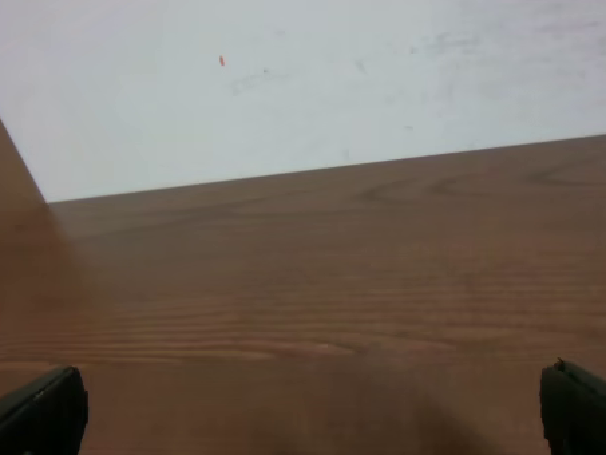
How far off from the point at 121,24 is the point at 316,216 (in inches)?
13.60

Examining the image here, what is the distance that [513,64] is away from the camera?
51.9 cm

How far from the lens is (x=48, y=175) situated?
0.691 m

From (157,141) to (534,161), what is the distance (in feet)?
1.677

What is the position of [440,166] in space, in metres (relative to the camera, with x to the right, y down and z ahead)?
(0.181, -0.080, 0.560)

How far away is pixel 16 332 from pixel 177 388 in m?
0.212

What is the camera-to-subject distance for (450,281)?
36.8cm

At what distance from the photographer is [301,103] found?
22.87 inches

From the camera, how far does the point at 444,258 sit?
397 mm

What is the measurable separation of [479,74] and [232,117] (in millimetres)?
329

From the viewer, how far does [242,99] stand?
0.588 meters

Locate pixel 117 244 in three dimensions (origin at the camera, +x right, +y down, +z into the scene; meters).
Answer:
(-0.229, 0.021, 0.553)

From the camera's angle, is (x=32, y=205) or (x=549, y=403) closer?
(x=549, y=403)

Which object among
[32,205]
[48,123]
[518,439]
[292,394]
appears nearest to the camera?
[518,439]

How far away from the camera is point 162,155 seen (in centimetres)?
64.9

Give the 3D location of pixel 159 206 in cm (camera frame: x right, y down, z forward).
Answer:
(-20.1, -2.9, 62.8)

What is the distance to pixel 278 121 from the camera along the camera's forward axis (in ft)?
1.960

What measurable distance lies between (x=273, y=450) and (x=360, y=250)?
216 mm

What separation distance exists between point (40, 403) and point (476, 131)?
1.926 feet

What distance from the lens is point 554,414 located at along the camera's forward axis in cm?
7.9

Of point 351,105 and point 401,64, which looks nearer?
point 401,64

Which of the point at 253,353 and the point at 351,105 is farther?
the point at 351,105

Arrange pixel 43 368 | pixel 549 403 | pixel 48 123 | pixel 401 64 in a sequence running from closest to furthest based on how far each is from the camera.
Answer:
pixel 549 403 → pixel 43 368 → pixel 401 64 → pixel 48 123
